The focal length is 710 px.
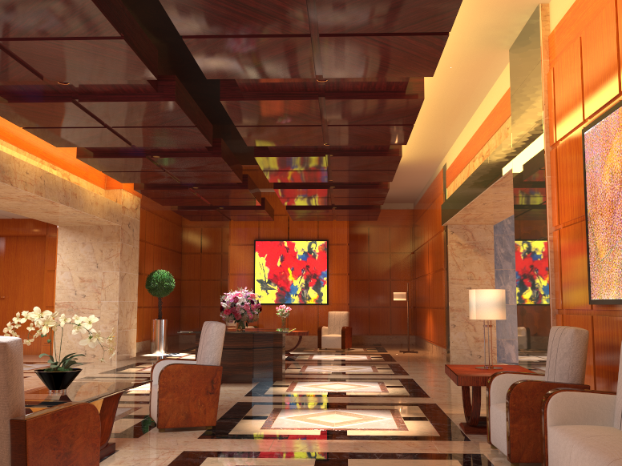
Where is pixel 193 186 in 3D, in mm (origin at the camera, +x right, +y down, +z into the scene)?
(-2207, -867, 13361)

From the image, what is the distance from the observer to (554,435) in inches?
170

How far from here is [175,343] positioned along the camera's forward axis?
68.0 ft

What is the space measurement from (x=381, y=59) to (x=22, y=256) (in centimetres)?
1253

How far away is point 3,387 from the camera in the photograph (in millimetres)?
3466

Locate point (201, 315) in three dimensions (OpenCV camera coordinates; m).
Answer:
(-3.25, 2.47, 21.19)

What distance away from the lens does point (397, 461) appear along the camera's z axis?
5.14m

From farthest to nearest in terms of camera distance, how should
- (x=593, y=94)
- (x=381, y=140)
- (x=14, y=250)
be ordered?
(x=14, y=250) > (x=381, y=140) > (x=593, y=94)

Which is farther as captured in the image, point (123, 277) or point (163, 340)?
point (163, 340)

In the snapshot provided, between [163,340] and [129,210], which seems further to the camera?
[163,340]

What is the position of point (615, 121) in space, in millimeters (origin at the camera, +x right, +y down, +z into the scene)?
(2230, -820, 5180)

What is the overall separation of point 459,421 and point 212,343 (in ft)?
8.23

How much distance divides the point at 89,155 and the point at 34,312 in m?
5.81

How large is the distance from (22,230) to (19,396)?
44.2 feet

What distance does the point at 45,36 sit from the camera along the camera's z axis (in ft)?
18.8

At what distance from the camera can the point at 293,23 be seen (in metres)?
5.46

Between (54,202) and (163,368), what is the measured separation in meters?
5.93

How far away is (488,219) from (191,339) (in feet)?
35.9

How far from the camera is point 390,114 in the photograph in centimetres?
807

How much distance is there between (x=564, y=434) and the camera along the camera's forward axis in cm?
419

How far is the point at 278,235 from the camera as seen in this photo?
19.1 metres

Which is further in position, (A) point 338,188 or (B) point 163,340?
(B) point 163,340

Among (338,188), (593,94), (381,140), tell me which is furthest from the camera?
(338,188)
